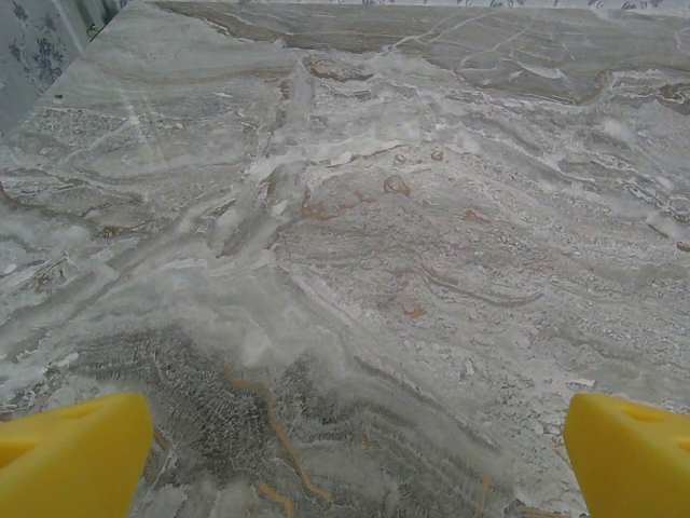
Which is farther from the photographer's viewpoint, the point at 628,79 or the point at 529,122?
the point at 628,79

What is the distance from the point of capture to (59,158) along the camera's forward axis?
0.789ft

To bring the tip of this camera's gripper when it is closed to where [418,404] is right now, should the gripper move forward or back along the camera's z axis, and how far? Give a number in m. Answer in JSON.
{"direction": "forward", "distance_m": 0.059}

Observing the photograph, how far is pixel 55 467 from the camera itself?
2.63 inches

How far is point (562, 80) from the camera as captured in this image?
0.923 ft

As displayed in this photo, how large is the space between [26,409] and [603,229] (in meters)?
0.254

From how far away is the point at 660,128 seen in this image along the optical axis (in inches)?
9.73

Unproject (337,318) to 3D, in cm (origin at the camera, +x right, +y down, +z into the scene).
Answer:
(-0.5, 2.4, 17.4)

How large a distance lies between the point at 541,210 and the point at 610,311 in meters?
0.059

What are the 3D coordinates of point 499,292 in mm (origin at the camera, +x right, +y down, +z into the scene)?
(64, 14, 180)

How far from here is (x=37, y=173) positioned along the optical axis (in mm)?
233

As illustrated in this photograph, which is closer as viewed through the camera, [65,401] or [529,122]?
[65,401]

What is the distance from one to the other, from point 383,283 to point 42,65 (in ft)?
1.236

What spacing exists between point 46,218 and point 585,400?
24.2 cm

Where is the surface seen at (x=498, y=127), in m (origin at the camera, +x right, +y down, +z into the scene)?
(0.088, -0.078, 0.250)

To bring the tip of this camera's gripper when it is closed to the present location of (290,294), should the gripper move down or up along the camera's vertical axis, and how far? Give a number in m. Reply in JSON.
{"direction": "up", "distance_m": 0.020}

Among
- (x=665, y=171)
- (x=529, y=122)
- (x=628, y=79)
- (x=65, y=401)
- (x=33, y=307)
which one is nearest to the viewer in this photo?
(x=65, y=401)

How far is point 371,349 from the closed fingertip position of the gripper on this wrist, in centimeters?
7.3

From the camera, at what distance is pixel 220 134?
0.822ft

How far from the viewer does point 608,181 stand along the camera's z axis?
221mm

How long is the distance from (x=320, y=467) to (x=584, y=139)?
0.225 metres

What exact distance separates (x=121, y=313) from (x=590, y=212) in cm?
22.2

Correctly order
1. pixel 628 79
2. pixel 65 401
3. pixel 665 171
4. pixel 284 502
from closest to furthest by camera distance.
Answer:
1. pixel 284 502
2. pixel 65 401
3. pixel 665 171
4. pixel 628 79

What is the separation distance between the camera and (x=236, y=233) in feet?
0.666

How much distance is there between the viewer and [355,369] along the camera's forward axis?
0.161 meters

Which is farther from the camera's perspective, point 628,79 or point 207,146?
point 628,79

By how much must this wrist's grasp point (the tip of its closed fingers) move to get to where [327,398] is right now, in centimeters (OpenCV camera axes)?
(-1.0, 1.6, 6.1)
